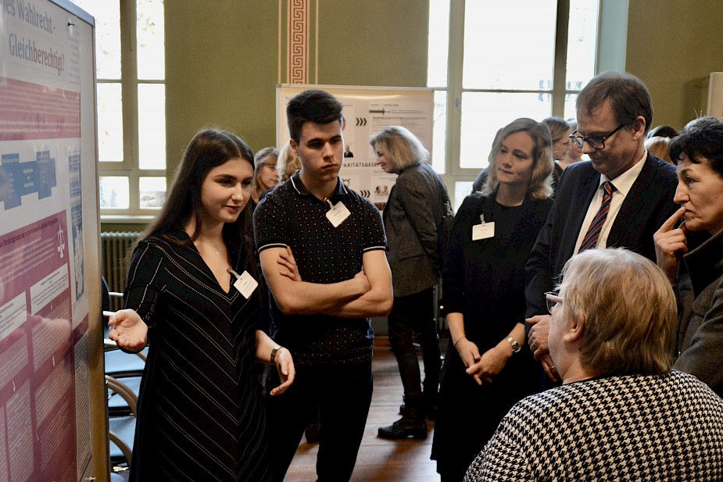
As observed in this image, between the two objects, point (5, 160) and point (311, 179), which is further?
point (311, 179)

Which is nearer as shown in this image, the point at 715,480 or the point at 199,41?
the point at 715,480

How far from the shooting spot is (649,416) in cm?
105

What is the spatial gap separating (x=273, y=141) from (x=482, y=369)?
3422mm

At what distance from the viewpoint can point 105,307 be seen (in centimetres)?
315

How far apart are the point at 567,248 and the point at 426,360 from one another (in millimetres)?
1883

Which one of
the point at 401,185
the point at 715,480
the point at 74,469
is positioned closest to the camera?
the point at 715,480

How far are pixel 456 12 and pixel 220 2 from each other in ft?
6.59

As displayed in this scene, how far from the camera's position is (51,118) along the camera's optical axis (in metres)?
1.12

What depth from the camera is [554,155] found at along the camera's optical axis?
395 cm

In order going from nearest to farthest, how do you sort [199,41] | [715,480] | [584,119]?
1. [715,480]
2. [584,119]
3. [199,41]

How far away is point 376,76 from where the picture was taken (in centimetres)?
516

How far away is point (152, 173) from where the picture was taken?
552cm

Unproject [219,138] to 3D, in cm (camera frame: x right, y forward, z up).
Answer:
(-39, 174, 28)

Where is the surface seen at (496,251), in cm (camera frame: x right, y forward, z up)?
(49, 229, -4)

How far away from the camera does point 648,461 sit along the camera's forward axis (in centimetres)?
103

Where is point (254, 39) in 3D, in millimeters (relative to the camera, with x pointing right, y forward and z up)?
(-847, 5057, 1597)

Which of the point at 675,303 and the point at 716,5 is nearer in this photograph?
the point at 675,303

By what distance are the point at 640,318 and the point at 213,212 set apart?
1117 mm

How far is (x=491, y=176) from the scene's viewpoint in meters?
2.43

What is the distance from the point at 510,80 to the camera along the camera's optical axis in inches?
225

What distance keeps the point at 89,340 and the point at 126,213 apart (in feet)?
14.4

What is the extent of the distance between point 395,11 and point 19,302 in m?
4.66
